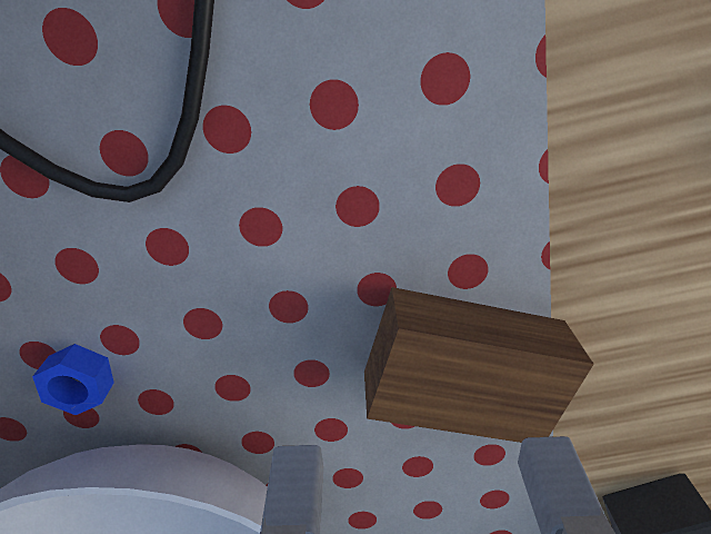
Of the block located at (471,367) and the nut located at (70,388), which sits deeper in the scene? The nut
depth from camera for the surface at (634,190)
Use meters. About 0.139 m
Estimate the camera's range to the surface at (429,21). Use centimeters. About 11.6 cm
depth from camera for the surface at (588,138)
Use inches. About 5.2 in
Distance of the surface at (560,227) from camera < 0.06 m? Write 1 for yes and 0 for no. 0
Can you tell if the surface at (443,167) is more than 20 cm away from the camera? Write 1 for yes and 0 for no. 0
